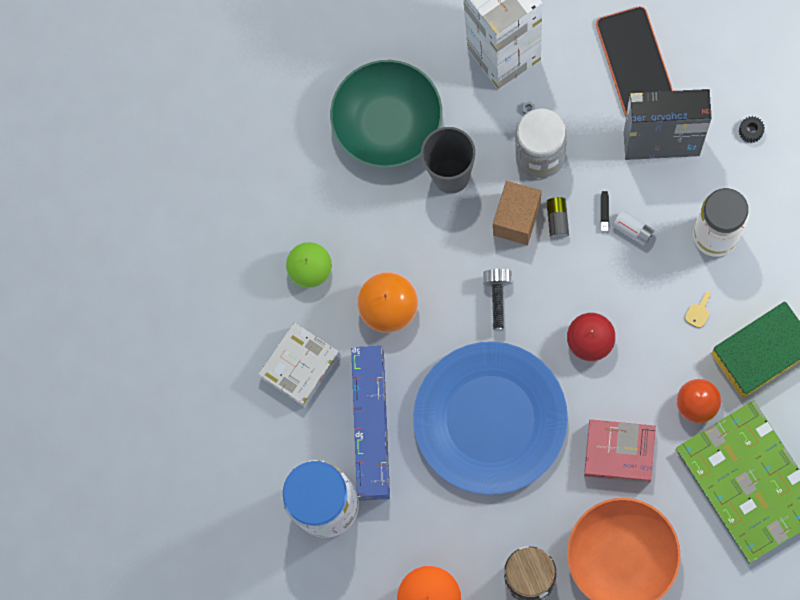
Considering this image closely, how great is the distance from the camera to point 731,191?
235.3 cm

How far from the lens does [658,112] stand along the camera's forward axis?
7.706ft

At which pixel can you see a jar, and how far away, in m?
(540, 143), 2.406 m

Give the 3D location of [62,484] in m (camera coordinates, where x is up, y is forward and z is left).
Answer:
(-0.242, 2.469, 0.442)

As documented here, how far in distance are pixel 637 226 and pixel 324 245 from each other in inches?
16.34

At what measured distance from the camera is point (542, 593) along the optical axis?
2.283 m

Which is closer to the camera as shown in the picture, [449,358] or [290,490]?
[290,490]

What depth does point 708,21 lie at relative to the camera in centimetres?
254.5

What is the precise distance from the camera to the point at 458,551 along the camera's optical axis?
95.19 inches

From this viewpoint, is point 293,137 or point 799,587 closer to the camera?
point 799,587

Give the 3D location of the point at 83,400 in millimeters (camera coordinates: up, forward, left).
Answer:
(-133, 2491, 418)

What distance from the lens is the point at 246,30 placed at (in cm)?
258.5

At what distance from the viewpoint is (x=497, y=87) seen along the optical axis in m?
2.537

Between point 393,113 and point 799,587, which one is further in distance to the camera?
point 393,113

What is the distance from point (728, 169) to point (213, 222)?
0.690 meters

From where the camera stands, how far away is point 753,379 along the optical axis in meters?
2.400

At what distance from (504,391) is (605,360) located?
13.8 cm

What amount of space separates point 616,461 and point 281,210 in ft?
1.831

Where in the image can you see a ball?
(698, 400)
